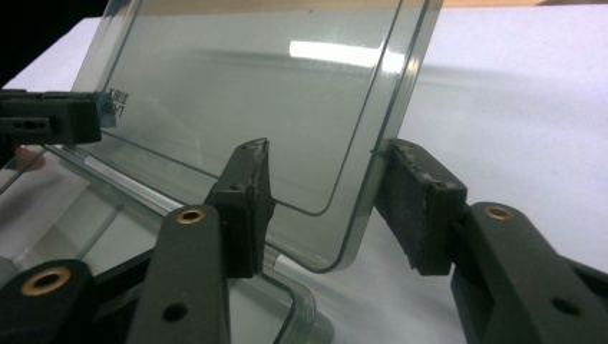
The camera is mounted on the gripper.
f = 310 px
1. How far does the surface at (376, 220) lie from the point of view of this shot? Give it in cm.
11.3 centimetres
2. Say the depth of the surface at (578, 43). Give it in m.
0.134 metres
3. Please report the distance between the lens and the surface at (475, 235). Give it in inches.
2.6 inches
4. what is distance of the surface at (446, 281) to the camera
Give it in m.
0.102 metres
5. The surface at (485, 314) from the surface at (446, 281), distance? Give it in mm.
40 millimetres
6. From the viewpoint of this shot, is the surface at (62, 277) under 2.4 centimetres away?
no
